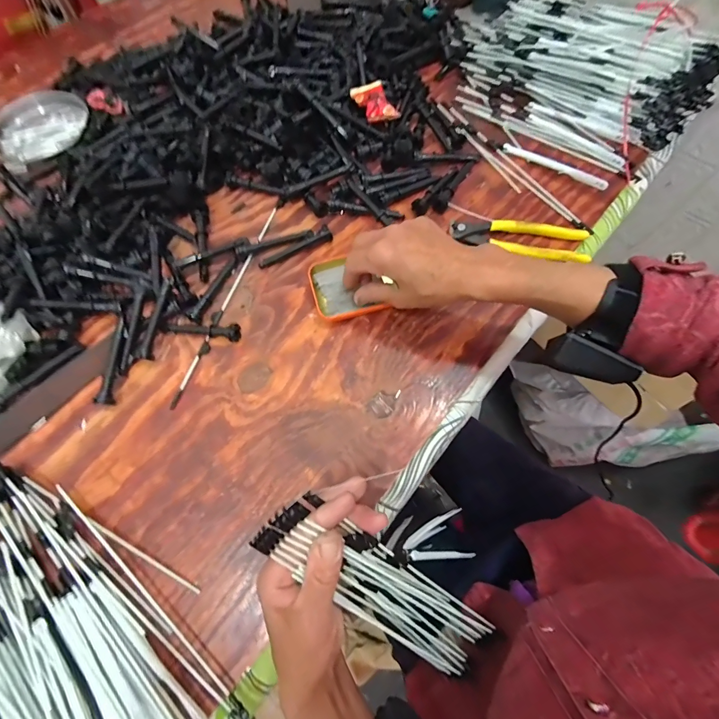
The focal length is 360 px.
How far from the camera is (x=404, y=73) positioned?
0.55 metres

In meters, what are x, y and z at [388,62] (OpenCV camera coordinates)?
(0.042, -0.436, 0.533)

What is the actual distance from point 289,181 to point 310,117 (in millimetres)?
86

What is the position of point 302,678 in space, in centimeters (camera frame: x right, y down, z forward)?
(-4.0, 22.6, 25.6)

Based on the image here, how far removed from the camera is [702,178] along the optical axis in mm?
748

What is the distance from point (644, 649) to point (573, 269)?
0.26m

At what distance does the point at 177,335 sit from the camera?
41.2cm

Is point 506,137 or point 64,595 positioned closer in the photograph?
point 64,595

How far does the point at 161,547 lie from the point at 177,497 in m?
0.04

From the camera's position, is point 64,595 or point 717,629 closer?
point 717,629

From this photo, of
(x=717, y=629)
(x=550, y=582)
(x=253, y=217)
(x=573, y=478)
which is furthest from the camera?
(x=573, y=478)

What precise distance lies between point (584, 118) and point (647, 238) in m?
0.52

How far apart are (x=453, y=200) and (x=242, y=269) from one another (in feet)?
0.94

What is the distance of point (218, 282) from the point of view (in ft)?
1.41

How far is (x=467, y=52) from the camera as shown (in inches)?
22.57

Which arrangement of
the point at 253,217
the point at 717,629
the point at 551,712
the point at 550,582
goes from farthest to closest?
the point at 253,217
the point at 550,582
the point at 551,712
the point at 717,629

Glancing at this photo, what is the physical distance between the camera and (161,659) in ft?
0.96

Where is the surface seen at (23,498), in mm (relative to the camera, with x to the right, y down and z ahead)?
(-305, 126, 329)

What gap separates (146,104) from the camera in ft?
1.78

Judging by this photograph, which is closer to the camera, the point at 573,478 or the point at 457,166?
the point at 457,166

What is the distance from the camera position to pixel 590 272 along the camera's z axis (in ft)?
0.99

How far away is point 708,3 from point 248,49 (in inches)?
29.43

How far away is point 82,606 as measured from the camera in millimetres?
289
